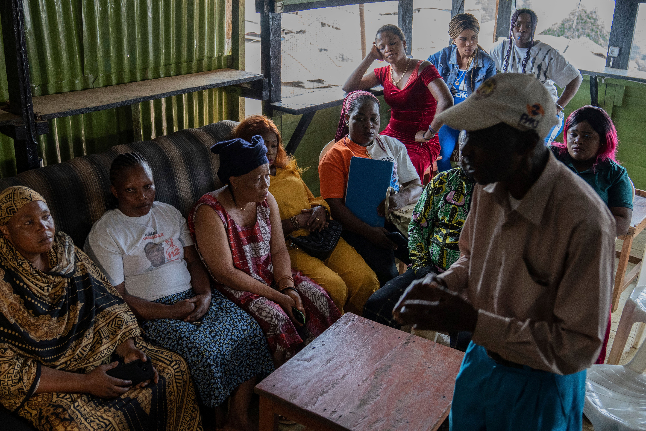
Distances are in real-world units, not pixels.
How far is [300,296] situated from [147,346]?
0.80 m

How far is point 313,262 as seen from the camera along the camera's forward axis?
9.83ft

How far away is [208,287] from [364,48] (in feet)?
10.4

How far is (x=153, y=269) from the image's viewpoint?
99.7 inches

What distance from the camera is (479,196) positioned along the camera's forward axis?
1.42m

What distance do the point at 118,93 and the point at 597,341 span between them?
257 centimetres

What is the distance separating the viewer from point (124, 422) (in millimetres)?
1997

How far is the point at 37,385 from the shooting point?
6.29 ft

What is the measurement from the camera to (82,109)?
8.45 ft

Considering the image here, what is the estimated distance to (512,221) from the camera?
1270mm

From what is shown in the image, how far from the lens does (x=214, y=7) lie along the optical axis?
351cm

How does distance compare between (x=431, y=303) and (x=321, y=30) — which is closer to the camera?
(x=431, y=303)

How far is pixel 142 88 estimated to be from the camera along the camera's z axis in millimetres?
2996

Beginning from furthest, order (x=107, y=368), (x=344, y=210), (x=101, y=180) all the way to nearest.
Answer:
(x=344, y=210) → (x=101, y=180) → (x=107, y=368)

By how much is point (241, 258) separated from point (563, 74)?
3.41 m

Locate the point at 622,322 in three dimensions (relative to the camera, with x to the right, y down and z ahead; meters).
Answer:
(1.49, 0.53, 2.66)

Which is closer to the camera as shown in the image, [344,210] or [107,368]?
[107,368]

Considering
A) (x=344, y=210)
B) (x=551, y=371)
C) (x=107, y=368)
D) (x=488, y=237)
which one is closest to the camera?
(x=551, y=371)

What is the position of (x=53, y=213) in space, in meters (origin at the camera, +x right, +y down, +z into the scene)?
(-1.19, -0.01, 2.37)

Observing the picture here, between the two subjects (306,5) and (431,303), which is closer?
(431,303)

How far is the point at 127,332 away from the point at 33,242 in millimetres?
528

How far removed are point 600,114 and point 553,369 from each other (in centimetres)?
202

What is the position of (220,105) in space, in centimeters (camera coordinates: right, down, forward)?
(-72, -77, 376)
